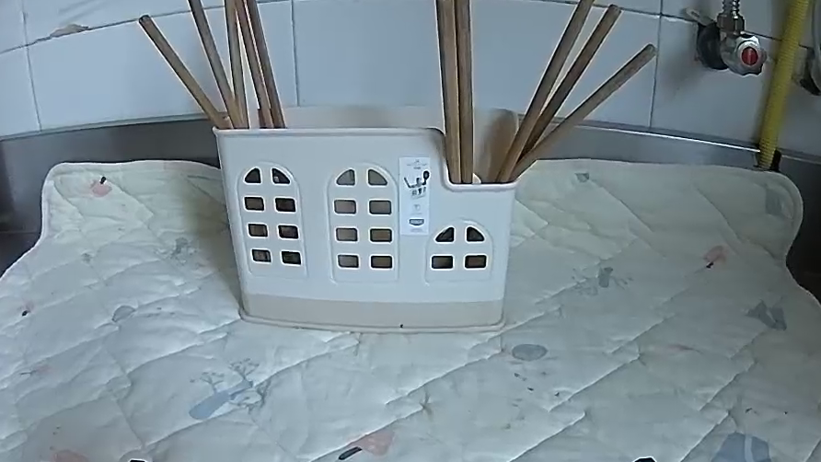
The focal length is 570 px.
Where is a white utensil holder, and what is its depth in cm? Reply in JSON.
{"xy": [350, 224], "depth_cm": 35.9}
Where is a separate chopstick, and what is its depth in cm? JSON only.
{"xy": [544, 144], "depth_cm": 32.0}
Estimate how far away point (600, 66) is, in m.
0.45
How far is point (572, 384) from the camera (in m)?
0.34
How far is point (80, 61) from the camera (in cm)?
51.1
